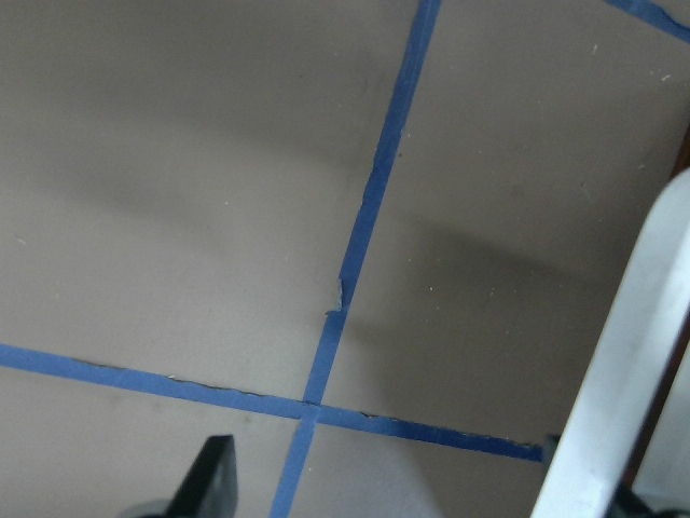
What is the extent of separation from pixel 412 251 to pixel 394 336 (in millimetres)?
45

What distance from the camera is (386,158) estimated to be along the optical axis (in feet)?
0.79

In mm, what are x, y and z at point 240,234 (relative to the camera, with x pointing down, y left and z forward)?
(-12, 49, 232)

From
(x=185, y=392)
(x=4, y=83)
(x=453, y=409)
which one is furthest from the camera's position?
(x=453, y=409)

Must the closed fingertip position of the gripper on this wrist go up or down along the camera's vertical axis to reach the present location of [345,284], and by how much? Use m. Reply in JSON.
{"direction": "up", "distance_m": 0.046}

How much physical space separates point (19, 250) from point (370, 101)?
16.7 centimetres

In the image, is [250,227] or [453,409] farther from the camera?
[453,409]

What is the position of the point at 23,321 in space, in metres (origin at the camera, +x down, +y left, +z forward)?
(0.026, 0.142, 0.218)

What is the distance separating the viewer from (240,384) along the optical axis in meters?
0.25

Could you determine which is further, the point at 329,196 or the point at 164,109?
the point at 329,196

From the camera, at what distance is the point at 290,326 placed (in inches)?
9.67

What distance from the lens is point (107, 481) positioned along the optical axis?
0.789ft

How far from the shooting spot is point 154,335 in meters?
0.23

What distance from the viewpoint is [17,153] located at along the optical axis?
205mm

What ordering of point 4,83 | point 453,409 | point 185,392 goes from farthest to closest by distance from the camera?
point 453,409, point 185,392, point 4,83

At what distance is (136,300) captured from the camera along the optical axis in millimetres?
227

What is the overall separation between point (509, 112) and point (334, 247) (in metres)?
0.11

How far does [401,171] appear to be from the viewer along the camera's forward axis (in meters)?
0.24

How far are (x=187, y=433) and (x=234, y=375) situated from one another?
0.121 ft

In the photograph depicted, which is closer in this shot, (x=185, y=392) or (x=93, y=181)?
(x=93, y=181)

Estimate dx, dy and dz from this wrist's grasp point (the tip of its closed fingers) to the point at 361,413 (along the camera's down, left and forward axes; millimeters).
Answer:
(23, 4, 103)

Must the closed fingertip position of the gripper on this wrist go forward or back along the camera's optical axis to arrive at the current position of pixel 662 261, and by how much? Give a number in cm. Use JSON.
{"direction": "back", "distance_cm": 3.6}

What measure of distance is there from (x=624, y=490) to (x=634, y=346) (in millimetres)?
34

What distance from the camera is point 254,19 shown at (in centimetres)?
21.5

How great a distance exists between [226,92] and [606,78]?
0.626 ft

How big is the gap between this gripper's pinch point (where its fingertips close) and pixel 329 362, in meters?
0.10

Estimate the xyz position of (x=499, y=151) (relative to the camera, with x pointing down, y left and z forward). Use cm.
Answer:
(-5.5, -7.7, 25.2)
